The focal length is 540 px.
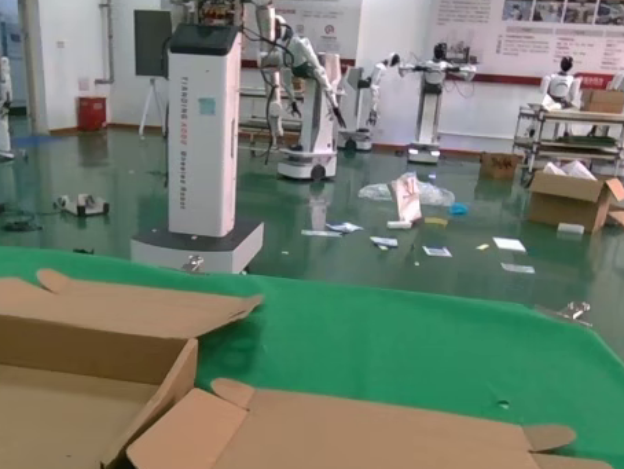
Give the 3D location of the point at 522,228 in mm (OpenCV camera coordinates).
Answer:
(1635, -37, 4276)

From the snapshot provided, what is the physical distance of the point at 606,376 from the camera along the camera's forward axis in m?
0.581

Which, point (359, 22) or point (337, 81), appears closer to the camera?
point (337, 81)

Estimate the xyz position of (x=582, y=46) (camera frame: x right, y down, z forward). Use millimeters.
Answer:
(3058, -2129, 6386)

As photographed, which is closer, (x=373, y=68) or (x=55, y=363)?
(x=55, y=363)

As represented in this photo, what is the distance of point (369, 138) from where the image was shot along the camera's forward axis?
6.729m

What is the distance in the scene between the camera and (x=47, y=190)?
14.543ft

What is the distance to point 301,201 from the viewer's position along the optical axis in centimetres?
460.5

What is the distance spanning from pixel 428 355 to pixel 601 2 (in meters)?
7.012

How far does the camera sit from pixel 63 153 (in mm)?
5900

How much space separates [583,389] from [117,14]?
7248 millimetres

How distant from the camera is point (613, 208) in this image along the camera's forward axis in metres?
4.824

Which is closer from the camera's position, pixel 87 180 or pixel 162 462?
pixel 162 462

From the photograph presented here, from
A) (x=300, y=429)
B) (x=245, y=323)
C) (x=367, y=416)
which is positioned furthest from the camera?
(x=245, y=323)

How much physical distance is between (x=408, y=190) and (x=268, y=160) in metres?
2.057

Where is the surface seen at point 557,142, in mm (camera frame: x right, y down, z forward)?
(2538, -947, 5771)

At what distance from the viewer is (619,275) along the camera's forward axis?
3382 mm

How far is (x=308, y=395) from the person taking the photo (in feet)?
1.620

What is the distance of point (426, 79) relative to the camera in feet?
21.391

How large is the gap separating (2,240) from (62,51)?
3828 millimetres

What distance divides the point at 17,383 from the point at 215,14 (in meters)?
2.363

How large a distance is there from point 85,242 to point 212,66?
1.539 m

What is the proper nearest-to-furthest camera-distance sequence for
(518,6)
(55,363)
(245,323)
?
(55,363) → (245,323) → (518,6)
